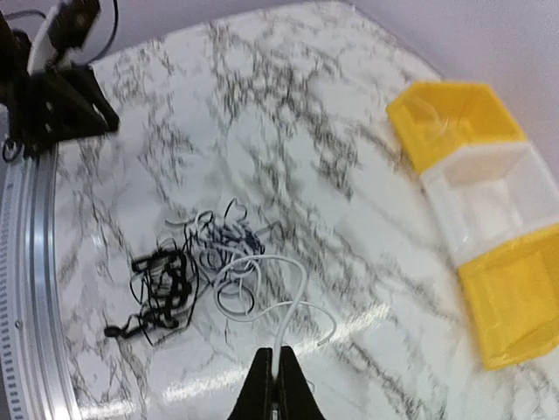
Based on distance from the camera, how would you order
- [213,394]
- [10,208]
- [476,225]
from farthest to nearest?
[10,208] > [476,225] > [213,394]

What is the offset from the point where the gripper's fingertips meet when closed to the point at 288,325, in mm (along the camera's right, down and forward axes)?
(15, 65, 191)

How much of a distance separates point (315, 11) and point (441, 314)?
0.69m

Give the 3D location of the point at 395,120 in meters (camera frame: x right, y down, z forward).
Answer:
(0.168, -0.119, 0.378)

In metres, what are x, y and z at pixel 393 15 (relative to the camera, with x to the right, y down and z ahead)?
(0.275, -0.438, 0.553)

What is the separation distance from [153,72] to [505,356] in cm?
68.3

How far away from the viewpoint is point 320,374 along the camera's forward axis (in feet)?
0.85

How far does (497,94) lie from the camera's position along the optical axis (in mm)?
398

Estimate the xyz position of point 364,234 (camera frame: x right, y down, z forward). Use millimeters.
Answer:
(104, 30, 331)

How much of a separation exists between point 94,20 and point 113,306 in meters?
0.29

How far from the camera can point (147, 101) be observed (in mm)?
465

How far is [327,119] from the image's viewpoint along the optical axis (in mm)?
423

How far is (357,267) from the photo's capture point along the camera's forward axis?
0.31 metres

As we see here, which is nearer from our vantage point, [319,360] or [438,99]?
[319,360]

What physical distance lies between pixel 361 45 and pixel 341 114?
233 mm

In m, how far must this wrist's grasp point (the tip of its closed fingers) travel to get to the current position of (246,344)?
0.20

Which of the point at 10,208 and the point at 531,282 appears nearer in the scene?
the point at 531,282

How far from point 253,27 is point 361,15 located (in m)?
0.27

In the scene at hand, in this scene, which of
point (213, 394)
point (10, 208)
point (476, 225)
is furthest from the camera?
point (10, 208)

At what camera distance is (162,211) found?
0.35 metres

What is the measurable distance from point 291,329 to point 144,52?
612mm

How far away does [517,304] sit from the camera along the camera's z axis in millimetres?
270

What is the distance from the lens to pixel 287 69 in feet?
1.61

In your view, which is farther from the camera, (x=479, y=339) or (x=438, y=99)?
(x=438, y=99)

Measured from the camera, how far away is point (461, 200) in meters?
0.34

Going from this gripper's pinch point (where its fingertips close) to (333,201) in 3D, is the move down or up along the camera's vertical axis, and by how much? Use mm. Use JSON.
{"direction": "up", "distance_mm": 59}

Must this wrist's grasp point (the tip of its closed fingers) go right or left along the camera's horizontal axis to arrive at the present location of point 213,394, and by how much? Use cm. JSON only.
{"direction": "left", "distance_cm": 5.8}
